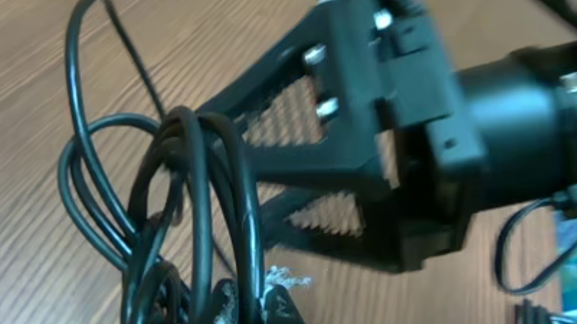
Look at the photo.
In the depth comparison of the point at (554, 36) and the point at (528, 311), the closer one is the point at (528, 311).
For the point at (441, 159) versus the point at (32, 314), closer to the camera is the point at (441, 159).
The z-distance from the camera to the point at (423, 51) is 0.153 m.
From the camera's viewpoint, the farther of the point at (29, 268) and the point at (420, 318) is the point at (420, 318).
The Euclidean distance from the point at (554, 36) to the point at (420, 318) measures 0.496 m.
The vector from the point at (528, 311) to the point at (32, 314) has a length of 0.465 m.
